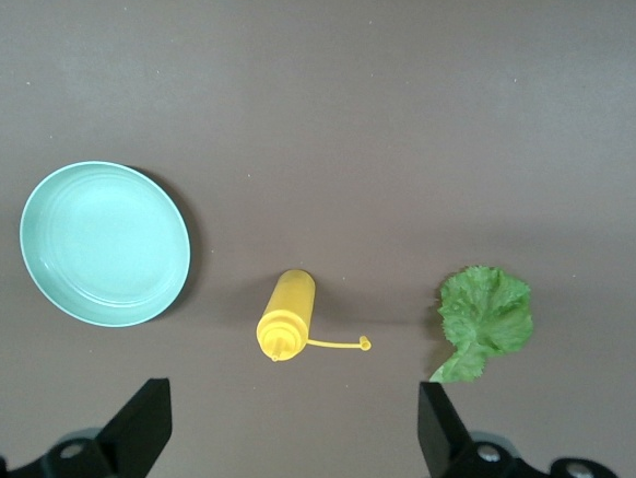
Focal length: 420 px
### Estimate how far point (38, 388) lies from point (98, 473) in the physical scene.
About 58.3 cm.

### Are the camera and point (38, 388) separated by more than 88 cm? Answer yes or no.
No

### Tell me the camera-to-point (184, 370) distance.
Somewhere near 55.2 cm.

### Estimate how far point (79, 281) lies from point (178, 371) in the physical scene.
Best guess: 16.7 cm.

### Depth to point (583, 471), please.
Approximately 9.3 cm.

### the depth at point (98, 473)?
Looks like 9.9 cm.

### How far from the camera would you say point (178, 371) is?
55.3 cm from the camera.

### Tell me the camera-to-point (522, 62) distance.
It's 45.5 cm away.

